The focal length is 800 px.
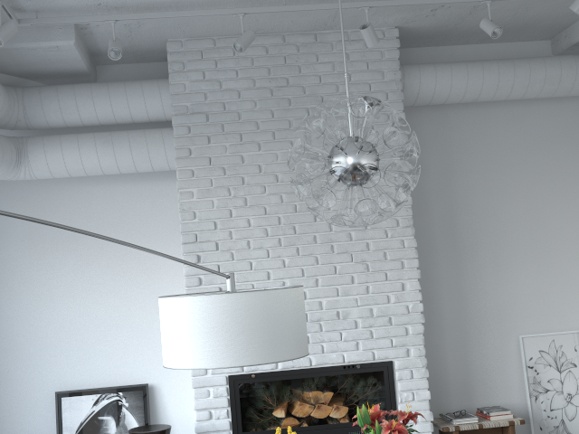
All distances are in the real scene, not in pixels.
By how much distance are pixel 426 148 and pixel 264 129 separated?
146 cm

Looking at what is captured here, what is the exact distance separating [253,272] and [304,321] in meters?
3.27

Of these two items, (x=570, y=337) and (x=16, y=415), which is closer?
(x=16, y=415)

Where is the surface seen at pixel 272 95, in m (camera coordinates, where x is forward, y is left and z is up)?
(5.70, 0.12, 0.86)

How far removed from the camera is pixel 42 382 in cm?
593

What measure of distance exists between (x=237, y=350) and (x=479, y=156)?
467 centimetres

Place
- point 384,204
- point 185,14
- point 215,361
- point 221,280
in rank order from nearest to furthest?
point 215,361 → point 384,204 → point 185,14 → point 221,280

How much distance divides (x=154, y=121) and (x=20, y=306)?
1.72 metres

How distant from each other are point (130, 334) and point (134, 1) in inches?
98.5

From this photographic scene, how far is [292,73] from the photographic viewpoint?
5.72m

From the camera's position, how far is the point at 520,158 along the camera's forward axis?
21.2ft

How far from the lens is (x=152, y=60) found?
6148 millimetres

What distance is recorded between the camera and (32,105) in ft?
18.4

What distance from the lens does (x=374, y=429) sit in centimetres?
326

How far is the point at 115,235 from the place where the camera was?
6078mm

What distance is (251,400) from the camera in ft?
18.1

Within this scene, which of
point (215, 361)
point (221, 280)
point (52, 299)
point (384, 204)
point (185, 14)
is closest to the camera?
point (215, 361)

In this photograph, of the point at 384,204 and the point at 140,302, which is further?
the point at 140,302

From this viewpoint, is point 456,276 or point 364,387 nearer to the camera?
point 364,387

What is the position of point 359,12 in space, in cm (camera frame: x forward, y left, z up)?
(544, -47, 138)

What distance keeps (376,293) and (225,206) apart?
1227 mm

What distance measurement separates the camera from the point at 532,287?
6.40 metres

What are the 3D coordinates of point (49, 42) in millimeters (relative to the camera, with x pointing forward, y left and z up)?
(5104, 1535, 1112)
